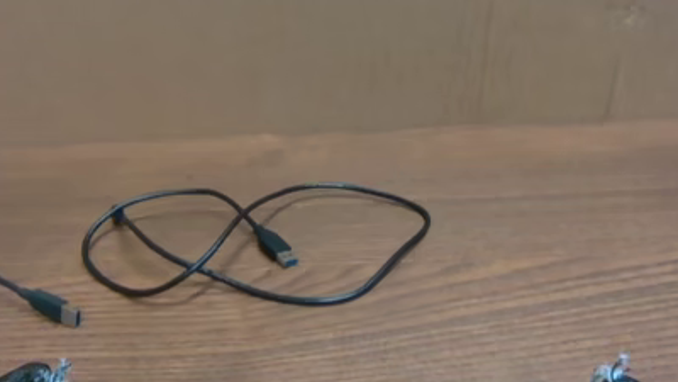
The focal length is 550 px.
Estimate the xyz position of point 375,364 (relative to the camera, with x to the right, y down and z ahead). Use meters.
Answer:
(0.021, 0.101, 0.320)

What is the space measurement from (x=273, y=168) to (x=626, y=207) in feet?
1.044

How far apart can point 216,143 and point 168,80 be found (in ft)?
0.272

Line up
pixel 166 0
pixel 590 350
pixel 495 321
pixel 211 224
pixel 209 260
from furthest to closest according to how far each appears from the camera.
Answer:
pixel 166 0 → pixel 211 224 → pixel 209 260 → pixel 495 321 → pixel 590 350

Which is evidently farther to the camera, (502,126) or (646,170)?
(502,126)

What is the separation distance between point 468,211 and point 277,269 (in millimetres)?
170

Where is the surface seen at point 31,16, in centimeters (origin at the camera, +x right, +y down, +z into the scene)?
(-31.4, -17.8, 56.0)

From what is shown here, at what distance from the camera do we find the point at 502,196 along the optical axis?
483 mm

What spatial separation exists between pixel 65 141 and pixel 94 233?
22.3 cm

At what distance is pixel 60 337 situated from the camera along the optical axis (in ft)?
1.142

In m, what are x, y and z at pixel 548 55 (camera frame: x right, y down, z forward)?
(0.221, -0.143, 0.586)

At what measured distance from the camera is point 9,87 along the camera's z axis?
596mm

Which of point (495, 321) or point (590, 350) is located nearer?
point (590, 350)

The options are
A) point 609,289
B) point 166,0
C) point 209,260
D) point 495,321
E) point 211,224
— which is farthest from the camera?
point 166,0

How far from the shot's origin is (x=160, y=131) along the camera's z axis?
0.621 metres

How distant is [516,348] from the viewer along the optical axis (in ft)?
1.069

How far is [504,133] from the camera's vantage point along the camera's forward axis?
600 mm

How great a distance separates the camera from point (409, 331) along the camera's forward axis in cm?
34.2

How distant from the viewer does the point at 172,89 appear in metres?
0.598

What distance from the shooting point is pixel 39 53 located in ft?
1.895

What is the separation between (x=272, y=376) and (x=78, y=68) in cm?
43.2

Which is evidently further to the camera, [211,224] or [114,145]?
[114,145]

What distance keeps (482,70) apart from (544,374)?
1.210ft
